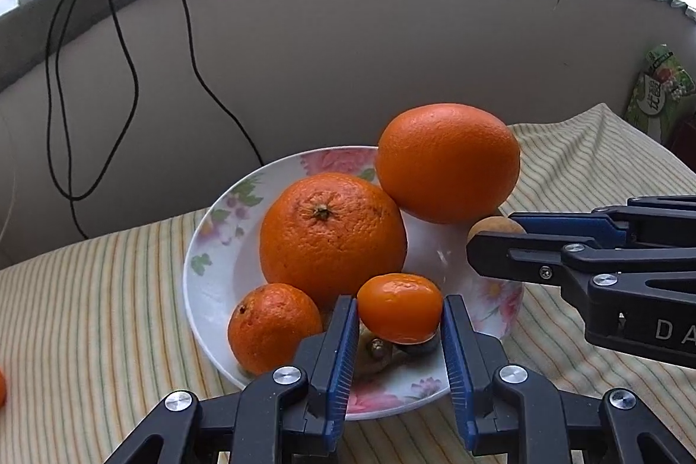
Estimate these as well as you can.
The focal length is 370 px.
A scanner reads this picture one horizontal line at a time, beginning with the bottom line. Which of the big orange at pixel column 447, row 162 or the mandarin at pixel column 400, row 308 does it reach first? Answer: the mandarin
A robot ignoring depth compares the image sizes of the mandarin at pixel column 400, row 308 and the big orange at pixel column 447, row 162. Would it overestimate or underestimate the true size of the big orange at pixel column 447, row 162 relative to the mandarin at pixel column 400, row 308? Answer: underestimate
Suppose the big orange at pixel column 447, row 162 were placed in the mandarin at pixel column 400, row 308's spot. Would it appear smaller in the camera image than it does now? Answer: no
